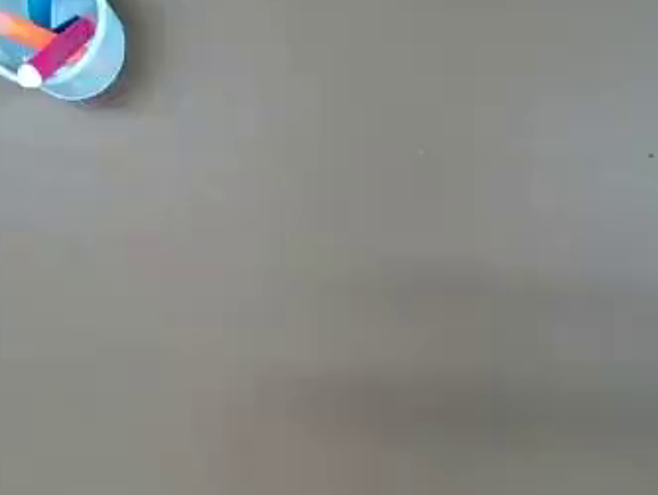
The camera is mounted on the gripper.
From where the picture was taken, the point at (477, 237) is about 63.3cm away.
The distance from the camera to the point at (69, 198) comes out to 60.5cm.
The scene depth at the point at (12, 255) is 60.5cm.
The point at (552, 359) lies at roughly 64.6cm from the camera.
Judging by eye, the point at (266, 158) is 61.5cm from the camera.
